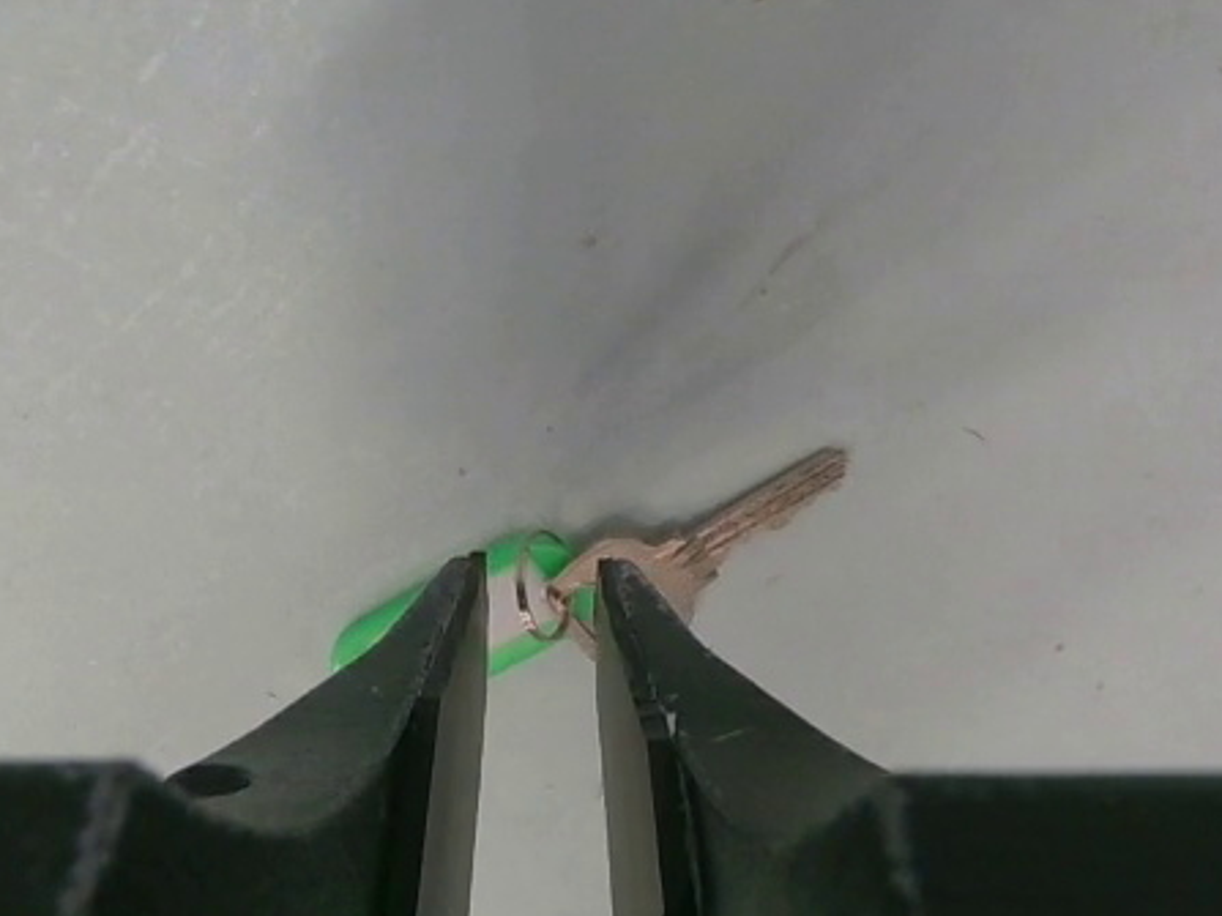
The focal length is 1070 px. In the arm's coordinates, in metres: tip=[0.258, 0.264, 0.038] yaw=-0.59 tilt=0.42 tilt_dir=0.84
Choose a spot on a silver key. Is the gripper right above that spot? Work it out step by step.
Silver key: pixel (684, 561)
Where the gripper would land: (532, 493)
Gap right in the picture ≈ 0.026 m
Gap up in the picture ≈ -0.013 m
Picture right, in the arm's axes = (cos(yaw), sin(yaw)) = (cos(-0.59), sin(-0.59)) = (0.831, -0.556)
Picture up, in the arm's axes = (-sin(yaw), cos(yaw)) = (0.556, 0.831)
Move = gap right × picture right + gap up × picture up = 0.026 × (0.831, -0.556) + (-0.013) × (0.556, 0.831) = (0.014, -0.025) m
Target = tip + move = (0.258, 0.264) + (0.014, -0.025) = (0.272, 0.239) m
Distance to move = √(0.014² + (-0.025)²) = 0.029 m
Lined up (within 0.02 m)? 0.029 ≥ 0.02, so no
